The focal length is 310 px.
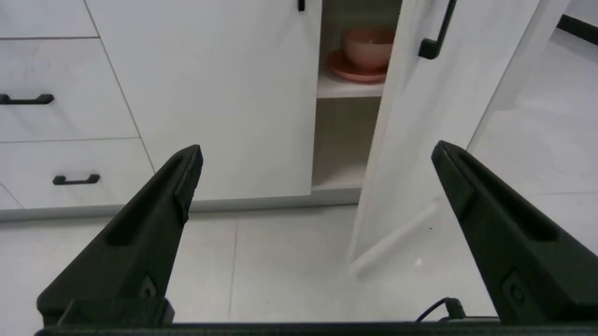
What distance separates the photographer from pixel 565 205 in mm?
1005

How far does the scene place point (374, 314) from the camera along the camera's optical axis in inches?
27.63

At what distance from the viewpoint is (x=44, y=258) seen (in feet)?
2.579

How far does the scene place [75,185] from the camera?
740mm

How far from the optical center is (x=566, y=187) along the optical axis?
1062 mm

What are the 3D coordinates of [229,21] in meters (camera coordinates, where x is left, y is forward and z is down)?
(0.121, 0.525, -0.260)

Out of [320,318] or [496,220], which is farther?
[320,318]

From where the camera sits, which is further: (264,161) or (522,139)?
(522,139)

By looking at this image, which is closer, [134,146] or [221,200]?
[134,146]

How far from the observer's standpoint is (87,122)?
63.3cm

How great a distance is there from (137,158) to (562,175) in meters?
1.364

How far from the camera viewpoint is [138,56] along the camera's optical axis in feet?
1.812

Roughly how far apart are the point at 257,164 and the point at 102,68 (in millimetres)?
357

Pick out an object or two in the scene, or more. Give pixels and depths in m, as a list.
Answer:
- pink bowl (367,46): 0.650 m
- pink plate (355,72): 0.685 m

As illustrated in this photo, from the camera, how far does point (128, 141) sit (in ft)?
2.191

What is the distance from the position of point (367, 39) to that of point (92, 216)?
2.906 ft

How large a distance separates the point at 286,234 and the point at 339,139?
0.337 m

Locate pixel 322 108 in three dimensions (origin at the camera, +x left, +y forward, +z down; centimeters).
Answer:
(-7.9, 104.9, -22.1)
